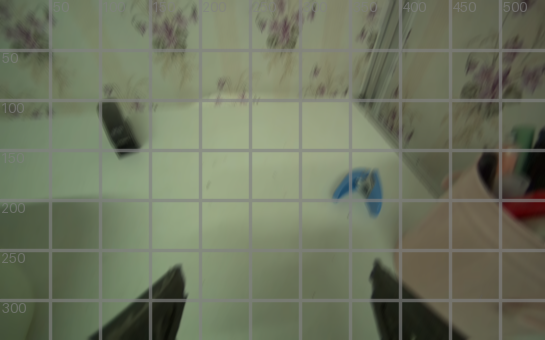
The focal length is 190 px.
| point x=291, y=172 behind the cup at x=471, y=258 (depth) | 6 in |
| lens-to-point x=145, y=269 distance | 7 in |
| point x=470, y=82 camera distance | 11 in |
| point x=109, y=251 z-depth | 8 in |
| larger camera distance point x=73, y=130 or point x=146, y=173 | point x=73, y=130 |
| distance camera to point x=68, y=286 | 7 in |
